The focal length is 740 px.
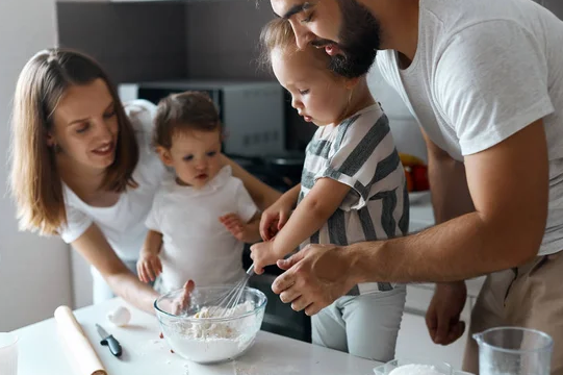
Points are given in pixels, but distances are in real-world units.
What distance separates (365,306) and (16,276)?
161 cm

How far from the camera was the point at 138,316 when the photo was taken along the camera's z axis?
1.56 meters

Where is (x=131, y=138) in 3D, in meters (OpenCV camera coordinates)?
(-0.37, -0.12, 1.81)

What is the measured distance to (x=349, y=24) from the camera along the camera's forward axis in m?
1.20

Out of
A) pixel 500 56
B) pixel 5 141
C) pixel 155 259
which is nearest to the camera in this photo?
pixel 500 56

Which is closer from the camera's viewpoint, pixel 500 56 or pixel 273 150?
pixel 500 56

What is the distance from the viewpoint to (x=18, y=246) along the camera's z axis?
2.62 metres

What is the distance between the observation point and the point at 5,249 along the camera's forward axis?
259cm

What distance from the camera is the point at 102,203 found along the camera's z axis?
6.15 feet

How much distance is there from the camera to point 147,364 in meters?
1.33

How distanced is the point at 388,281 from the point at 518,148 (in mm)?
305

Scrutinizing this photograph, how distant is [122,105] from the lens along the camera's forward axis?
71.7 inches

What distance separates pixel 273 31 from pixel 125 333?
67cm

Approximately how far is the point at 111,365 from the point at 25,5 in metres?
1.67

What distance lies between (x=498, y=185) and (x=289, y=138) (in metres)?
1.75

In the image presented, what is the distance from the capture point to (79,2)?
8.91 feet

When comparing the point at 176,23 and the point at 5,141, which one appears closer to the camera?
the point at 5,141

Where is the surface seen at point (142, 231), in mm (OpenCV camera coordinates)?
(-374, 119, 1971)

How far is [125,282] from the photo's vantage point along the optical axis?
167cm

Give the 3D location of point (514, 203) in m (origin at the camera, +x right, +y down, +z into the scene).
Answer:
(0.34, 0.02, 1.09)

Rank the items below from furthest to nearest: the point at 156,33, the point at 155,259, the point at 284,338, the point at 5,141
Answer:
1. the point at 156,33
2. the point at 5,141
3. the point at 155,259
4. the point at 284,338

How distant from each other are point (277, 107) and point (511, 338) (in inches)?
70.9

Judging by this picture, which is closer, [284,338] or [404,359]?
[404,359]
